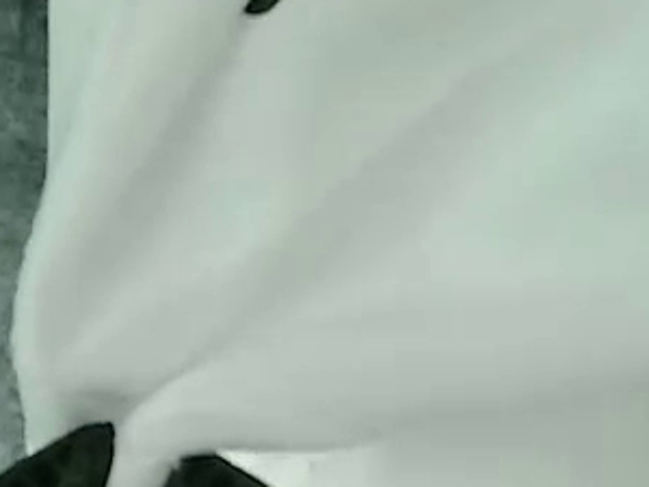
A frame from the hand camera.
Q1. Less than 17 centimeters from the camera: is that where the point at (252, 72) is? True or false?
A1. true

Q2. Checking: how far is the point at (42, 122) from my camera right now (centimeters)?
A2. 13.4 centimeters.

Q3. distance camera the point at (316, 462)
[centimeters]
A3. The depth is 14.5 centimeters.

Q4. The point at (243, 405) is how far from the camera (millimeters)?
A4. It's about 133 millimeters away.

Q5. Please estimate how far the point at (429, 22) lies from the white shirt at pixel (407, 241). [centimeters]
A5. About 2.8 centimeters.

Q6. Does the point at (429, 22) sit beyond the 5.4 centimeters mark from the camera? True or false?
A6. true

